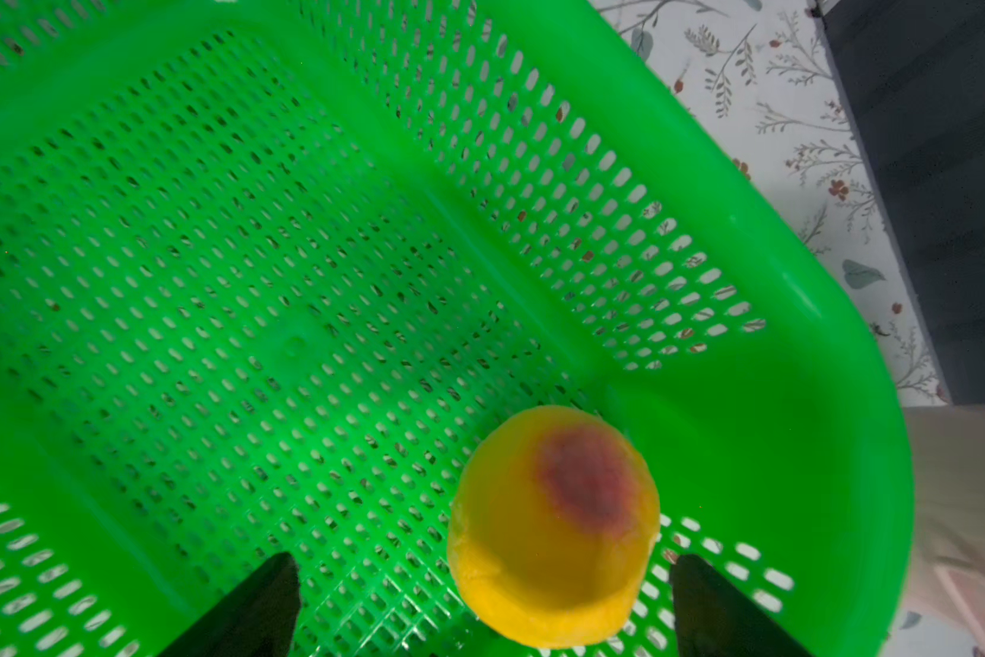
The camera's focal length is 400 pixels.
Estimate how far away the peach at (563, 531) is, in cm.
12.2
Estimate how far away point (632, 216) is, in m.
0.143
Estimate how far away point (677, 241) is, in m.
0.141
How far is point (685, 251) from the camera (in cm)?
13.8
